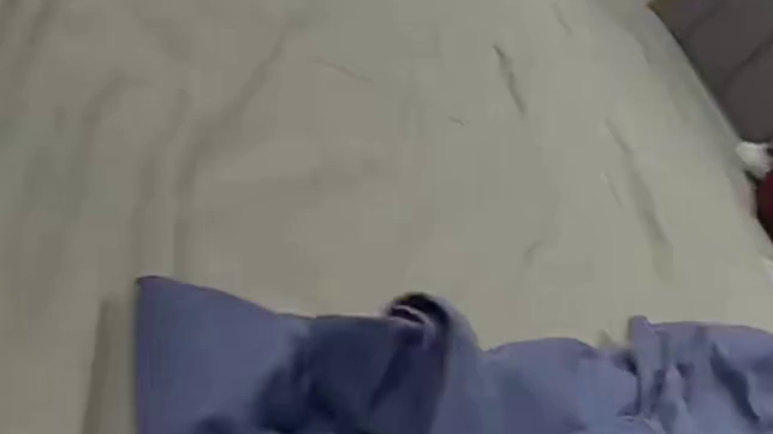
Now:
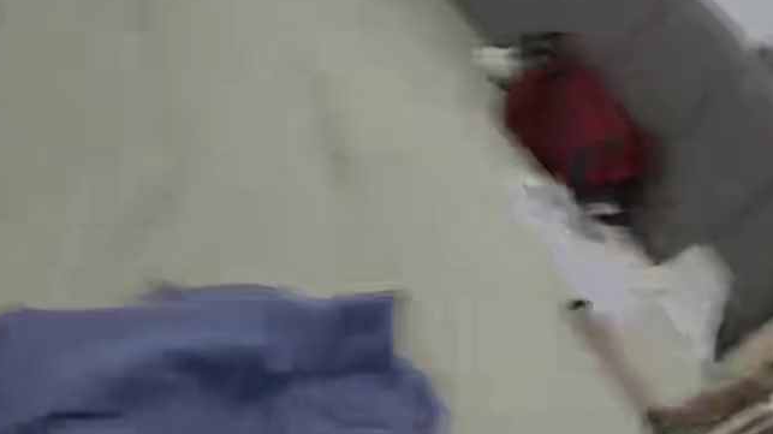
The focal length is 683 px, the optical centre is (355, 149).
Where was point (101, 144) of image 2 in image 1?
[495, 180]
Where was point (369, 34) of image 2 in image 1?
[654, 117]
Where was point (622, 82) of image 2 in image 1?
out of view
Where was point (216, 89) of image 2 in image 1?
[560, 149]
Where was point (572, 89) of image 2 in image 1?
out of view
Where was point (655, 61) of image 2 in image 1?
out of view
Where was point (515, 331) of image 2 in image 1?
hidden
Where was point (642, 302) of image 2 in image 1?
out of view
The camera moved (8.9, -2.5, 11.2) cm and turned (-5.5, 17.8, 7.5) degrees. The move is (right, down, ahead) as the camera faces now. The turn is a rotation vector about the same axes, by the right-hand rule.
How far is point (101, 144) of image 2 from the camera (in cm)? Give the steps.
In image 1: (495, 180)
Lens distortion: too large to triangulate
Estimated depth ≈ 35.9 cm
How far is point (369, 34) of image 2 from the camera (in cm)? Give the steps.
In image 1: (654, 117)
Lens distortion: too large to triangulate
Estimated depth ≈ 82.1 cm
